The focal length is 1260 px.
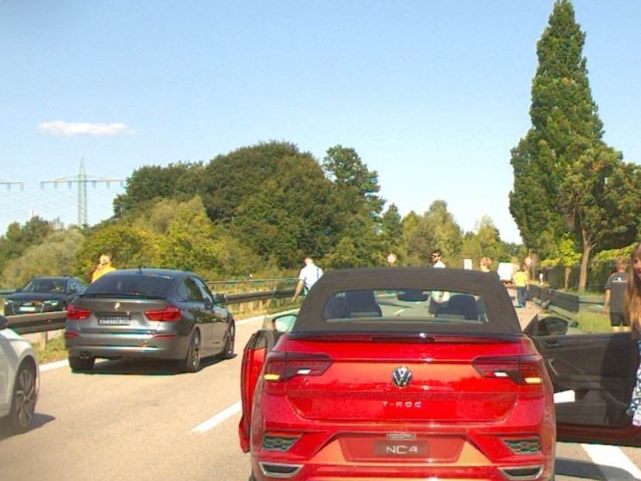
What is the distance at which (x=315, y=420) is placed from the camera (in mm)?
6877

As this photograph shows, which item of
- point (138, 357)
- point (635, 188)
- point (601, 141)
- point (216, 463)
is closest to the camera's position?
point (216, 463)

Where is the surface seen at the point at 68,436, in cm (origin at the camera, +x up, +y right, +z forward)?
(-171, -229, 1179)

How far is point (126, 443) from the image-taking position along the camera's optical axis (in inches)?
444

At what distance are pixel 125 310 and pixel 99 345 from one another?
0.59 m

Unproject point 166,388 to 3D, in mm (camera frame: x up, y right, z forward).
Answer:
(-1805, -1954, 16304)

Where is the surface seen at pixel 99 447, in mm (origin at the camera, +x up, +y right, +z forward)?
(-1691, -1879, 10971)

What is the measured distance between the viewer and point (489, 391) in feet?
22.2

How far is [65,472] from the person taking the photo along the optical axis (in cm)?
969

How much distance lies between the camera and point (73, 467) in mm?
9969

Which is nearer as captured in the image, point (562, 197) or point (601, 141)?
point (562, 197)

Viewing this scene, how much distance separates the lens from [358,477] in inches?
264

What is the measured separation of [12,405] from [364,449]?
571cm

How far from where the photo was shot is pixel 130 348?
1799 centimetres

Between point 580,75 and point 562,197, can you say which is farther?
point 580,75

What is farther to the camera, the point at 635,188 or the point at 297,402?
the point at 635,188

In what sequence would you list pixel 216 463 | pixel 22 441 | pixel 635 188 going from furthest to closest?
pixel 635 188, pixel 22 441, pixel 216 463

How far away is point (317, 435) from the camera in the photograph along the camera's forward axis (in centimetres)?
676

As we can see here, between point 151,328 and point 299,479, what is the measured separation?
452 inches

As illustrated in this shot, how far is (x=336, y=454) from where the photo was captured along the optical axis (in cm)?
676

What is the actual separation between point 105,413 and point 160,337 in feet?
14.6

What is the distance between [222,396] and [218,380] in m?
2.26

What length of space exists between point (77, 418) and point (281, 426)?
6661 millimetres
